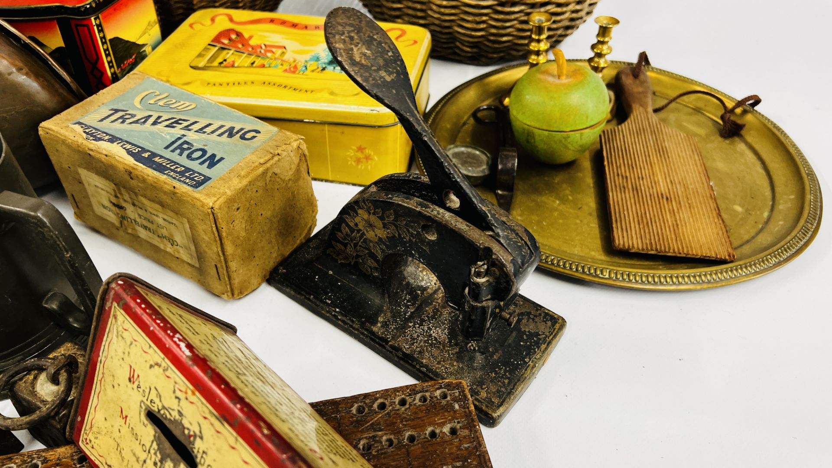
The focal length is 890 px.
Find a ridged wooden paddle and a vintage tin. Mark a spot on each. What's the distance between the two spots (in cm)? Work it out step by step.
Ridged wooden paddle: at (659, 182), depth ~ 68.0 cm
Vintage tin: at (296, 86), depth ~ 68.4 cm
Difference across the image ~ 28.9 cm
Depth difference = 68.4 - 68.0 = 0.4 cm
Straight-line distance = sqrt(difference across the image**2 + depth difference**2) = sqrt(28.9**2 + 0.4**2) = 28.9 cm
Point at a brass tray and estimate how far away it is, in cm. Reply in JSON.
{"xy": [580, 197], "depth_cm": 68.5}
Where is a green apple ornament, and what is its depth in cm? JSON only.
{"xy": [558, 110], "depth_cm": 65.8}
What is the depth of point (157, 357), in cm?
42.0
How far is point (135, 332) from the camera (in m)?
0.426
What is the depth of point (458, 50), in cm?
84.4
